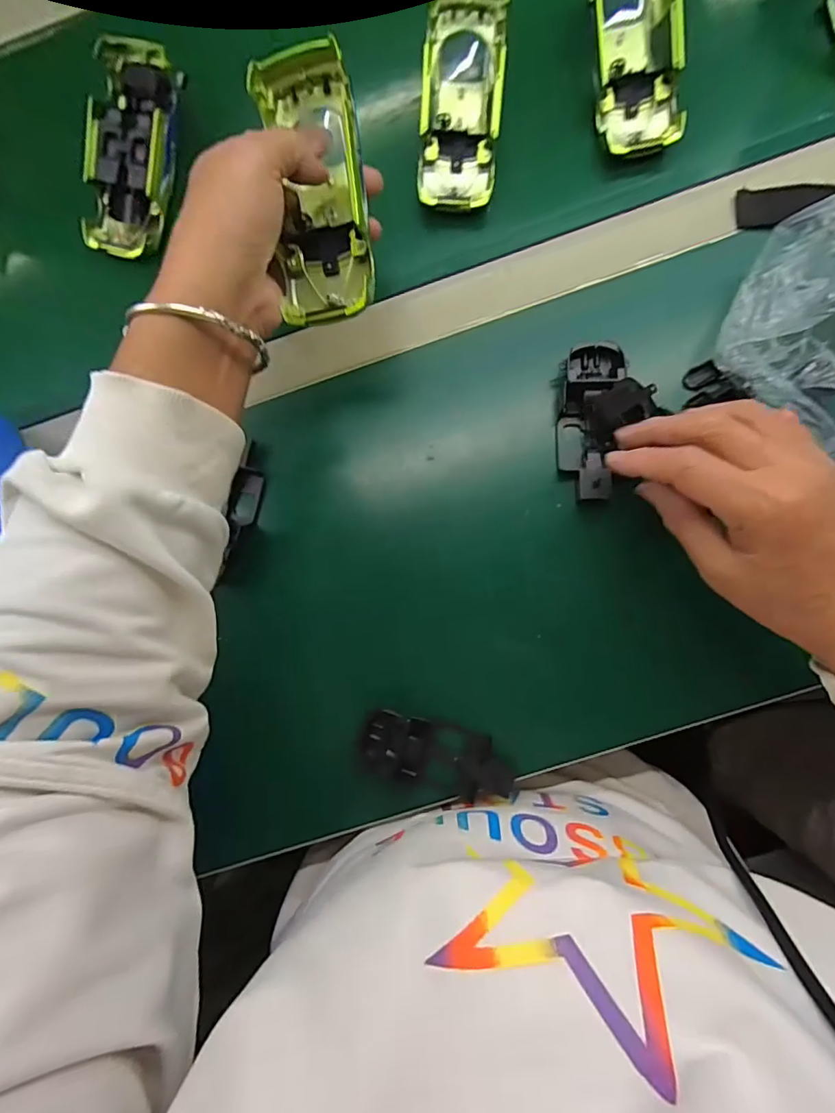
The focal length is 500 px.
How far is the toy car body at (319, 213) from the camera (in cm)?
27.5
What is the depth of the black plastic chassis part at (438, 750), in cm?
32.6
